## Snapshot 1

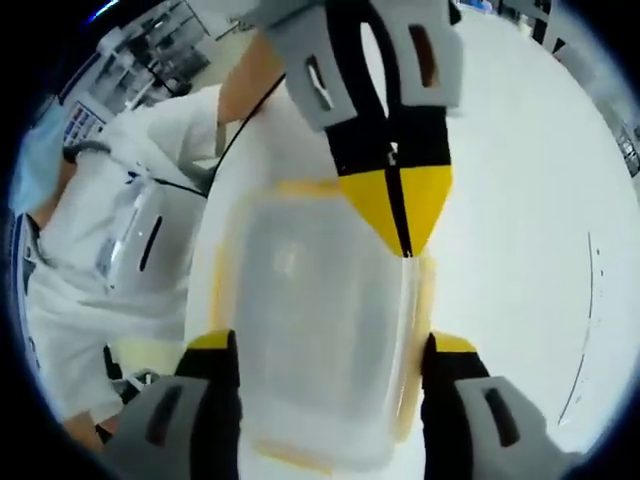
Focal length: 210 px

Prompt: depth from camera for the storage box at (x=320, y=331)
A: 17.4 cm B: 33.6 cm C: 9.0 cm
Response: A

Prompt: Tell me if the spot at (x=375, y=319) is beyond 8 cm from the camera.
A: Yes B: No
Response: A

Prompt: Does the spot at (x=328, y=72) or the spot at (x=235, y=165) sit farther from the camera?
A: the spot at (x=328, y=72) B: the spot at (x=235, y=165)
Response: B

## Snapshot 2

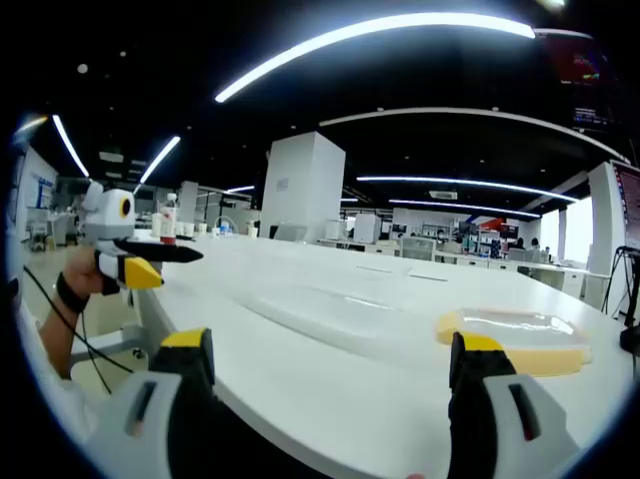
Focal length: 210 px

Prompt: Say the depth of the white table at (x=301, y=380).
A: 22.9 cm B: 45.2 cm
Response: A

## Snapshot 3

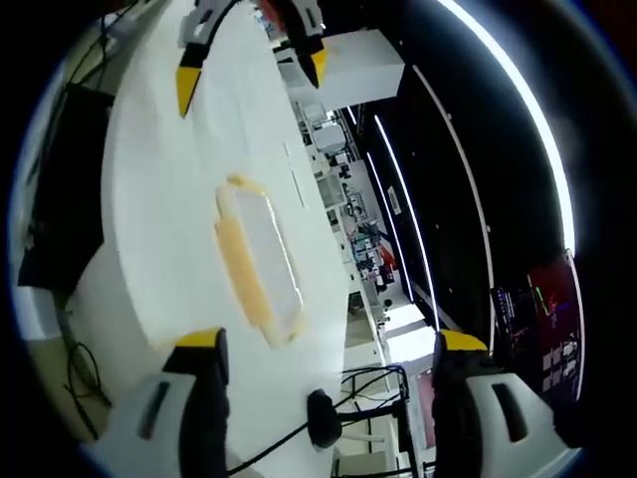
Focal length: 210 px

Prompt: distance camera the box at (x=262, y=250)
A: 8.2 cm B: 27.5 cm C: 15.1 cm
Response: B

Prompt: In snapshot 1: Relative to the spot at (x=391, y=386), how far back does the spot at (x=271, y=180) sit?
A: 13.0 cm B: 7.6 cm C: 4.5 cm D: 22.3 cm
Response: B

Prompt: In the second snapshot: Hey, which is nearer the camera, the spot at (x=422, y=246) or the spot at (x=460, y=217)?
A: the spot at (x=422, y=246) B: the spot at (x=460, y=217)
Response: A

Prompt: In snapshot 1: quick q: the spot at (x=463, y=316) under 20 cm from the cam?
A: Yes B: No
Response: A

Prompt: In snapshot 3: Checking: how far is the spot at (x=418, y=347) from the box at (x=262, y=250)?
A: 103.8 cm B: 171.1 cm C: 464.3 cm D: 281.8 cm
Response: C

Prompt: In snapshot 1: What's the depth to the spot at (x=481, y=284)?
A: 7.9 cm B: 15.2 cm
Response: B

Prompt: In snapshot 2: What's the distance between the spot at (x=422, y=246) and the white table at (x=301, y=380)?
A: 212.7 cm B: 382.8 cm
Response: A

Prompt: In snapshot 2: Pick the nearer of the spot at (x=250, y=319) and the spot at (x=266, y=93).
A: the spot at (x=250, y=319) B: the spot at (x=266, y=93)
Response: A

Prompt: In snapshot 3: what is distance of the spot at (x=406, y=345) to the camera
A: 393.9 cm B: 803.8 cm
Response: A

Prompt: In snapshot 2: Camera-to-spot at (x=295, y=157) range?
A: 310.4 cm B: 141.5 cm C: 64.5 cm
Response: A

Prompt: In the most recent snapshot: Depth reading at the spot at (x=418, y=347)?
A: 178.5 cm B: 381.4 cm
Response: B

